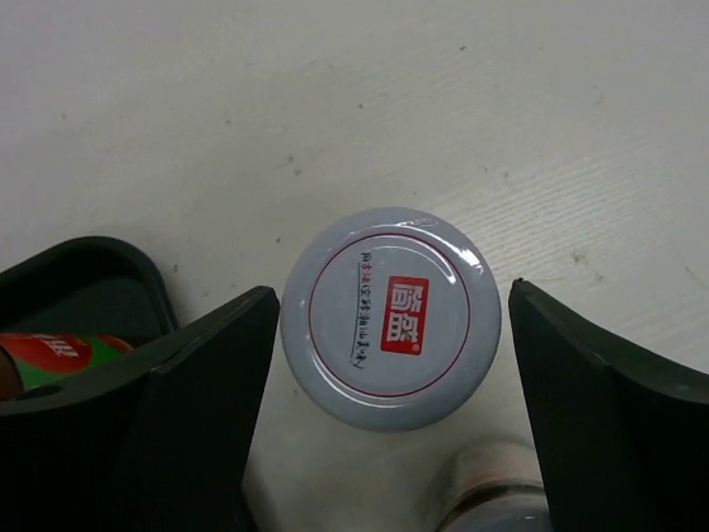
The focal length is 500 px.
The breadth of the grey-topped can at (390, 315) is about 60 millimetres.
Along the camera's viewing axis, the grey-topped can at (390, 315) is 136 millimetres out.
